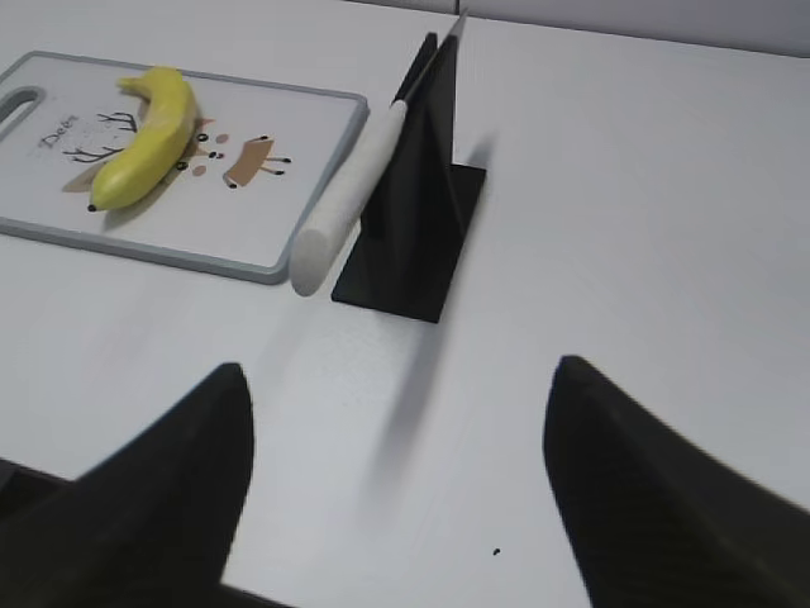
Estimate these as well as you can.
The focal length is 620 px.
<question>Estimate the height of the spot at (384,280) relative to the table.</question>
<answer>About 3.4 cm.</answer>
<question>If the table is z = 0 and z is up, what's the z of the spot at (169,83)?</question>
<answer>About 3.2 cm.</answer>
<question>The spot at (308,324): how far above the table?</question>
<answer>About 0.0 cm.</answer>
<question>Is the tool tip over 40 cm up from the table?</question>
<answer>No.</answer>
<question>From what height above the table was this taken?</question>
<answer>About 34.5 cm.</answer>
